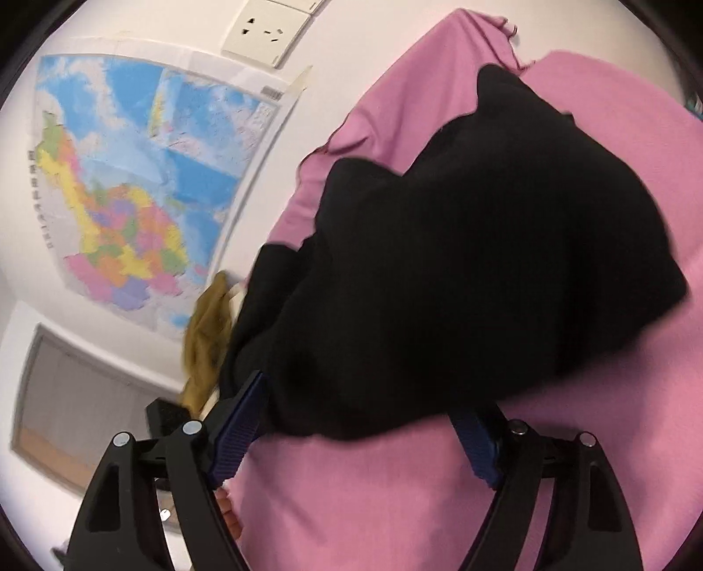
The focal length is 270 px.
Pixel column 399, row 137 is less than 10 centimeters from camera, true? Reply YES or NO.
NO
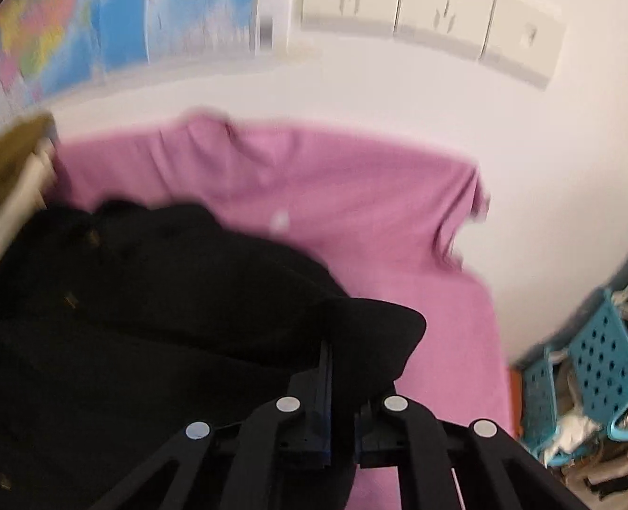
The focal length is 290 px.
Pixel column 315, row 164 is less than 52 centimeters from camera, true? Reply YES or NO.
YES
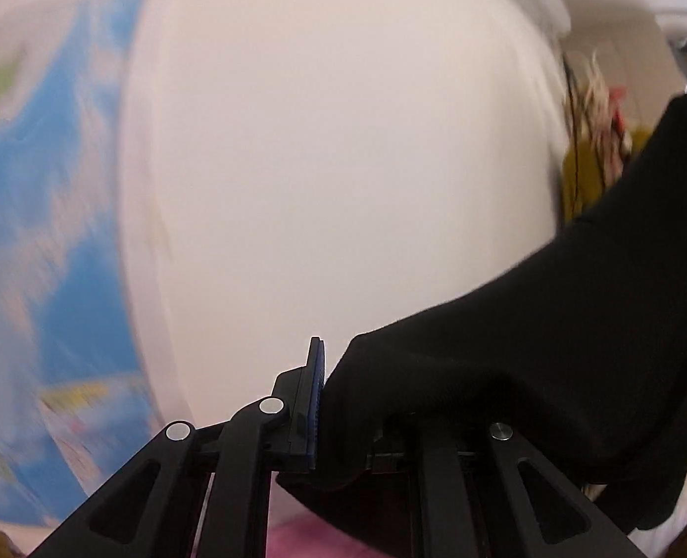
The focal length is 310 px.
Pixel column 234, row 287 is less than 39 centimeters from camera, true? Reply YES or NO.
YES
